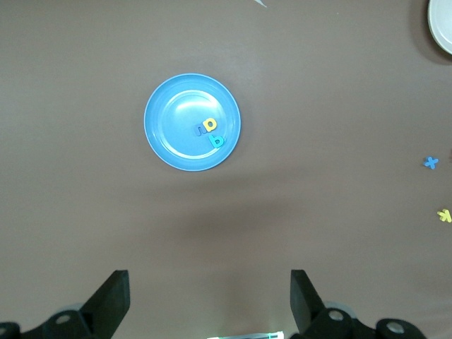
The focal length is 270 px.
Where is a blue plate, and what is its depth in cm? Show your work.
Pixel: (192, 114)
Endpoints: (192, 73), (192, 170)
Size in pixels = 170 - 73 = 97 px
True size ≈ 19.5 cm
Depth = focal length × true size / size in pixels = 270 × 19.5 / 97 = 54.3 cm
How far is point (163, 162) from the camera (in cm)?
59.2
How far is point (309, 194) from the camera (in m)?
0.62
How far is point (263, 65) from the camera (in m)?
0.56
